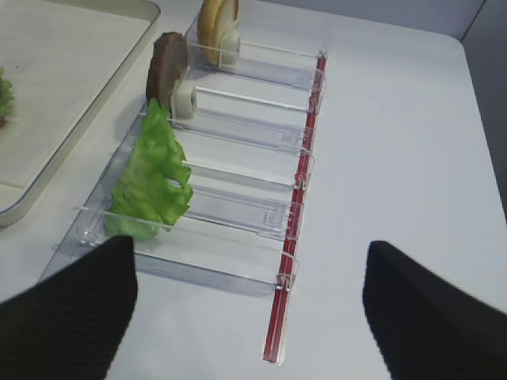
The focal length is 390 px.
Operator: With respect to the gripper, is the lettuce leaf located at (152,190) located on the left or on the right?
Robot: left
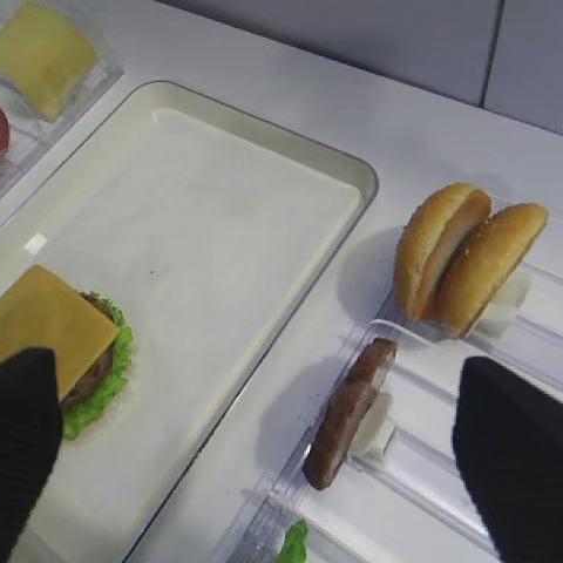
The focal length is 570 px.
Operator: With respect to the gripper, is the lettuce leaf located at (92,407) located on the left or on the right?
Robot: left
